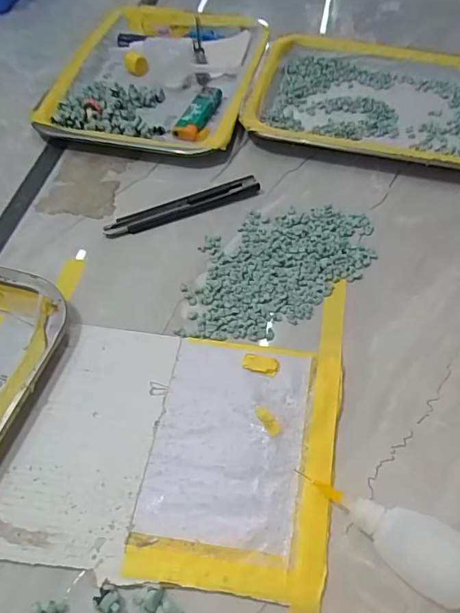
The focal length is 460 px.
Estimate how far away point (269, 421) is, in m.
0.286
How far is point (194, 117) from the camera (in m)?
0.452
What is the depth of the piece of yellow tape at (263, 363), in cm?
30.9
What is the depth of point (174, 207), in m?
0.384
